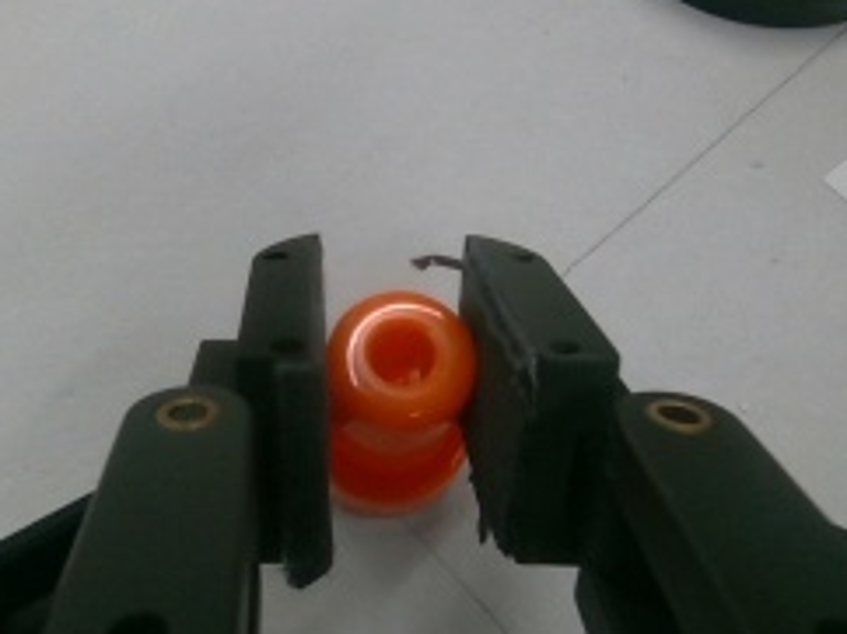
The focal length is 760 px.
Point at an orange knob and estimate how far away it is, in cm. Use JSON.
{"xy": [397, 341], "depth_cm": 10.4}
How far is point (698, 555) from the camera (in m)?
0.060
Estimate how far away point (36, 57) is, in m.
0.149
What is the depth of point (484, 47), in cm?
14.9
